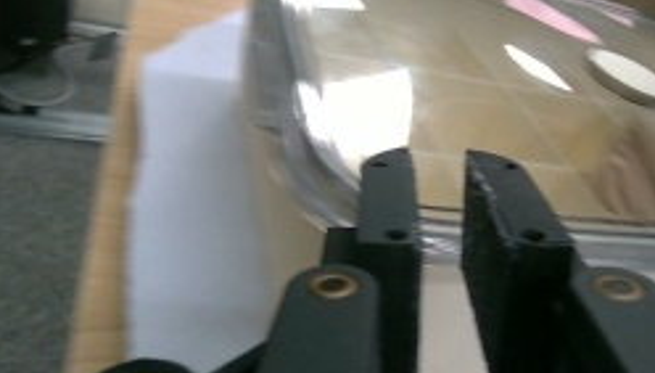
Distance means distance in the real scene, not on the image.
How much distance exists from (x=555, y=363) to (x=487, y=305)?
0.013 metres

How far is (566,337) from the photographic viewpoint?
0.072m

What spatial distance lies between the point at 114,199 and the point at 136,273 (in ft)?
0.184

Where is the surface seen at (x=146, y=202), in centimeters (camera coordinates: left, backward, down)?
(6.6, -21.9, 0.6)

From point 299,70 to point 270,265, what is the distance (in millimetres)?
76

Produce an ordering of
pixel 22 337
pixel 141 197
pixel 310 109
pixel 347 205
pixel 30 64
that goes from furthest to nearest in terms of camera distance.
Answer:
1. pixel 30 64
2. pixel 22 337
3. pixel 141 197
4. pixel 310 109
5. pixel 347 205

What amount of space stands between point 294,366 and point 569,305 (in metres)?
0.036

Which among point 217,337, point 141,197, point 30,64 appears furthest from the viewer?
point 30,64

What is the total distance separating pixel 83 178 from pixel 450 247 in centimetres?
114.2

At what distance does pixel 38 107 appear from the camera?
1248 mm

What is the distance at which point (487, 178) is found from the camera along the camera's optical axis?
9.3cm

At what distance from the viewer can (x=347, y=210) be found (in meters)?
0.115

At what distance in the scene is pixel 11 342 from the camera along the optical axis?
2.836 ft

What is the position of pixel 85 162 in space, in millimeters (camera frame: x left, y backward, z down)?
(477, -1188, -47)

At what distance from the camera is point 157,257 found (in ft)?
0.656

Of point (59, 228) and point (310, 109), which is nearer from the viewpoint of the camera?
point (310, 109)

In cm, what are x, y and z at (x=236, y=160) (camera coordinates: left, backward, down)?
(3.8, -25.0, -1.1)

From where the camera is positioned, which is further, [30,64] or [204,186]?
[30,64]

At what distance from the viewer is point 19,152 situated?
3.800ft

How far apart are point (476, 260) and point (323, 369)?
0.041 metres

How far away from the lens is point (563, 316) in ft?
0.239

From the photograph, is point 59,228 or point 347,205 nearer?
point 347,205

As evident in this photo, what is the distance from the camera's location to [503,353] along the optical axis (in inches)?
3.08
